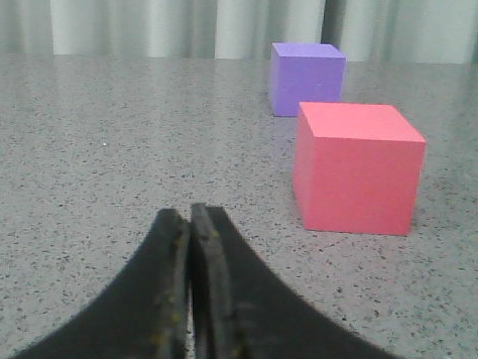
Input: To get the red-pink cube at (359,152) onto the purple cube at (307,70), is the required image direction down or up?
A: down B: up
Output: B: up
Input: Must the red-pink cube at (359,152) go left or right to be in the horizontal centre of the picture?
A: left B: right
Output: A: left
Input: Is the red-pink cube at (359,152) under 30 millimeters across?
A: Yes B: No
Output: B: No
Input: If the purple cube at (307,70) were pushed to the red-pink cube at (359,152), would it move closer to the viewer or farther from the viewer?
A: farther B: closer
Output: B: closer
